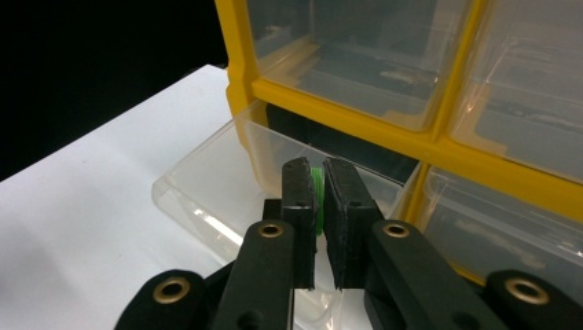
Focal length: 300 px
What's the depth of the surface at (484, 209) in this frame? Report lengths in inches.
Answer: Looks like 5.6 in.
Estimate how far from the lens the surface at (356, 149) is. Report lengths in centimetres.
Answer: Looks like 19.4 cm.
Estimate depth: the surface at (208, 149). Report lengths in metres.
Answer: It's roughly 0.188 m from the lens.
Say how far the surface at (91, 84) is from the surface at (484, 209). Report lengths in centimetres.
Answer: They're about 79.1 cm apart.
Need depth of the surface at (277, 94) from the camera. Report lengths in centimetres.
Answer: Roughly 19.2 cm.
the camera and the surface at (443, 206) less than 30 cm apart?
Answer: yes
